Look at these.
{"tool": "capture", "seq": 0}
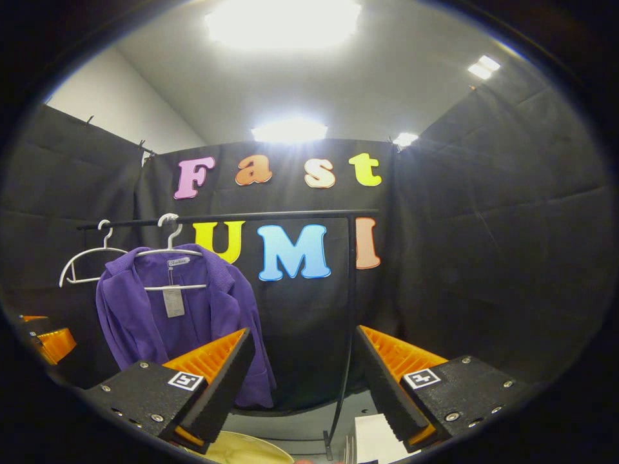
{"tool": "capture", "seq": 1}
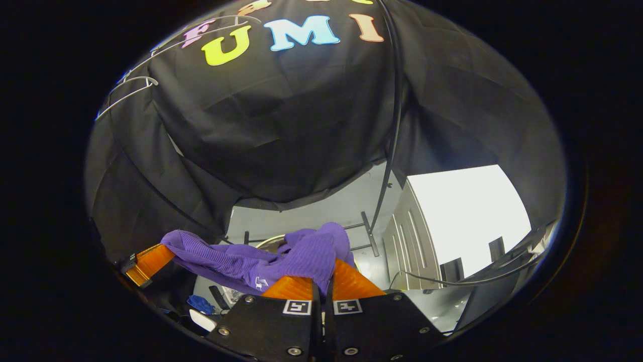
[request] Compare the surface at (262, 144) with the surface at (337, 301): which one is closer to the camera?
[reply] surface at (337, 301)
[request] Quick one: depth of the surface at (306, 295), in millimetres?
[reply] 76
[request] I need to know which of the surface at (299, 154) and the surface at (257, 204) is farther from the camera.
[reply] surface at (257, 204)
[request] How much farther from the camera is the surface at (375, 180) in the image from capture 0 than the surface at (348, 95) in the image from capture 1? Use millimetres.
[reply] 488
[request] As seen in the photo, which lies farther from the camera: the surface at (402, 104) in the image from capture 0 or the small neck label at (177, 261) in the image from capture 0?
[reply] surface at (402, 104) in the image from capture 0
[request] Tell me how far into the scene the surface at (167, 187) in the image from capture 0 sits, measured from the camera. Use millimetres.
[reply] 1152
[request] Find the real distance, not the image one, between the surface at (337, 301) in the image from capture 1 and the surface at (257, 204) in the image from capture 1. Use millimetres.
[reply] 1178
